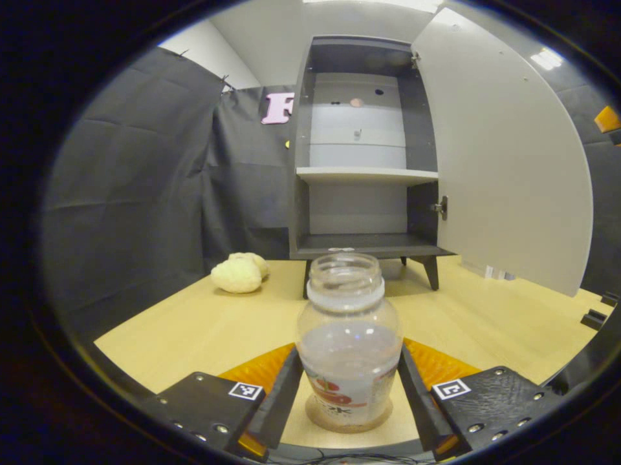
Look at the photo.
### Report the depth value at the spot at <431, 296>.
46.4 cm

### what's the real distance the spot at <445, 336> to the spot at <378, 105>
96.7 cm

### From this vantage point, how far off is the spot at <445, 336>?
28.1 cm

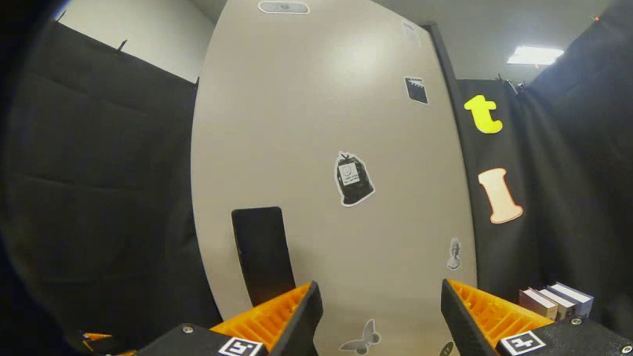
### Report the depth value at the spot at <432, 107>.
32.0 cm

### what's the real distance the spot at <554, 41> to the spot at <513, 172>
266.7 cm

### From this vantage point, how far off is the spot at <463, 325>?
8.5 cm

